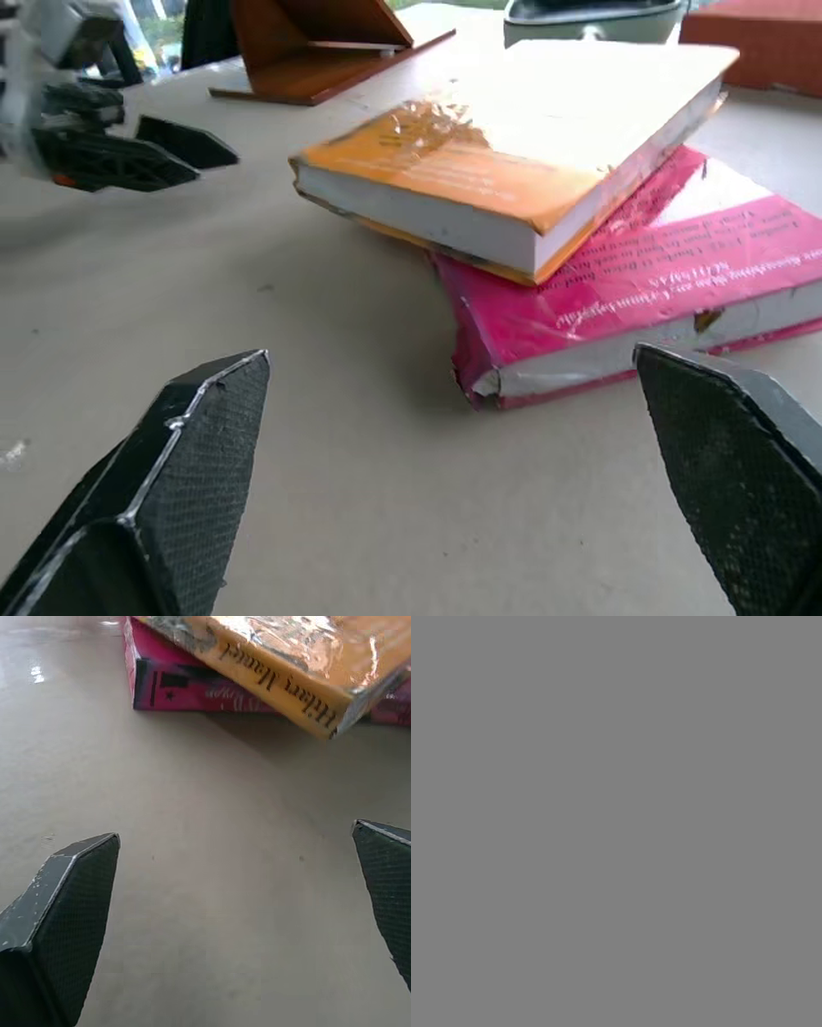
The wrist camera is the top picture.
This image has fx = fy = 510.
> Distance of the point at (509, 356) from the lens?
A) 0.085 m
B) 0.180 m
B
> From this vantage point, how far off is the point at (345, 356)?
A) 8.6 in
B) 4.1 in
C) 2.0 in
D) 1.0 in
A
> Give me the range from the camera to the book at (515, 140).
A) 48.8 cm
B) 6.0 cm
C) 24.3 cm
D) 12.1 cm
C
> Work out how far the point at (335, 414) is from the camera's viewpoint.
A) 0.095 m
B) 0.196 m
B
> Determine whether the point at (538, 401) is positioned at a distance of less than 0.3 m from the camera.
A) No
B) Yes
B
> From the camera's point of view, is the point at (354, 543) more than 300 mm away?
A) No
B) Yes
A
